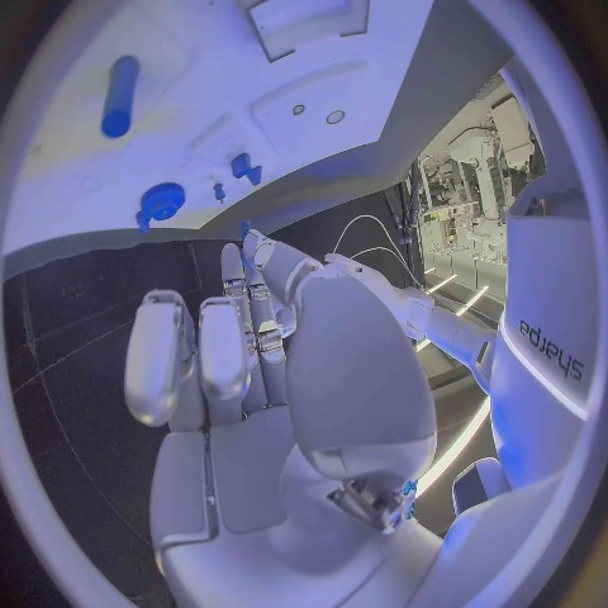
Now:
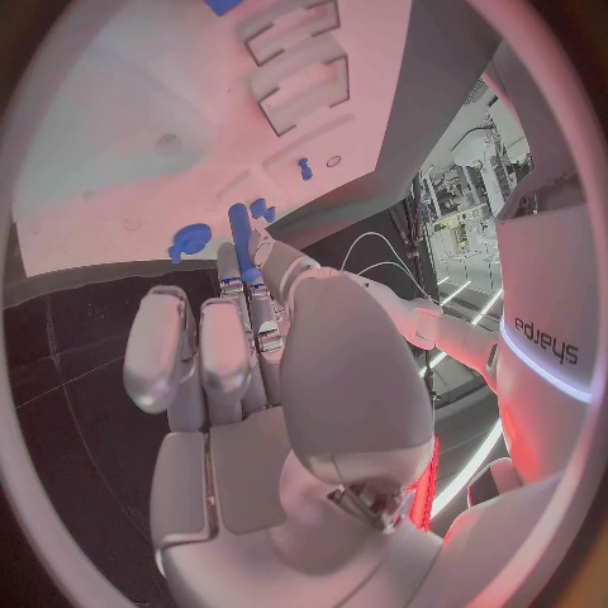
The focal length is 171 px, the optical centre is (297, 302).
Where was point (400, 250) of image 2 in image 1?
[394, 235]
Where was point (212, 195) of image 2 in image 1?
[184, 145]
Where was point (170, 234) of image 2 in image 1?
[137, 196]
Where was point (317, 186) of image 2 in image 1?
[313, 147]
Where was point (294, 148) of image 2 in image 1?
[289, 90]
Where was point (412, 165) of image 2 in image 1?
[416, 145]
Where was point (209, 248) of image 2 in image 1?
[183, 214]
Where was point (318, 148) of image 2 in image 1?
[319, 96]
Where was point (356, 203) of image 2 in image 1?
[352, 178]
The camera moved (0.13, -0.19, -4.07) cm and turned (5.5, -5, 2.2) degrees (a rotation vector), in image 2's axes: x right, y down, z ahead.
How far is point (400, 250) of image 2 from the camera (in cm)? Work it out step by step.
In image 1: (394, 235)
Lens distortion: too large to triangulate
Estimated depth ≈ 65.4 cm
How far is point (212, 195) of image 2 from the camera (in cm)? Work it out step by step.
In image 1: (184, 145)
Lens distortion: too large to triangulate
Estimated depth ≈ 17.9 cm
